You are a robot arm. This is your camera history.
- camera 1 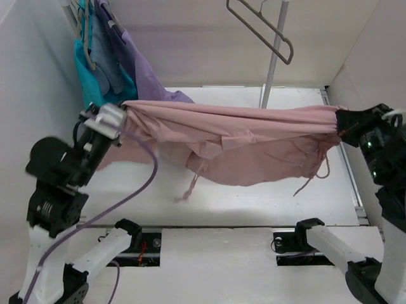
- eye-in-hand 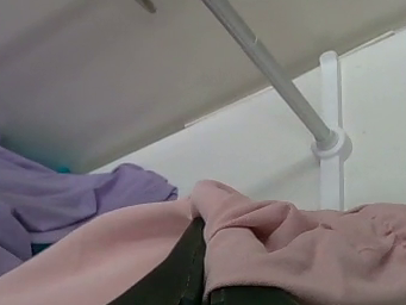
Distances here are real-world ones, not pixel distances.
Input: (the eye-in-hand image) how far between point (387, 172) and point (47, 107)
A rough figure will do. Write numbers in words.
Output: Six hundred forty-one millimetres
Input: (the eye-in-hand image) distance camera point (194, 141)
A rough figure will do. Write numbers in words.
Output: Nine hundred five millimetres
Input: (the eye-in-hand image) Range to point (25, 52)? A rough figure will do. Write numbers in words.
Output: Eight hundred thirty-three millimetres
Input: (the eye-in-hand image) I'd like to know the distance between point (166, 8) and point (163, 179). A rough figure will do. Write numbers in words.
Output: Three hundred ten millimetres
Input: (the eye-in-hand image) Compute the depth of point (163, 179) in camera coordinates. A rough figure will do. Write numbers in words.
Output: Eight hundred ninety-five millimetres
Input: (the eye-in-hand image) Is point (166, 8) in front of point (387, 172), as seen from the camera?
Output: No
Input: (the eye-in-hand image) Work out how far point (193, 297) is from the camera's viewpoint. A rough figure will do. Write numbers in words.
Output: Eighty-three millimetres
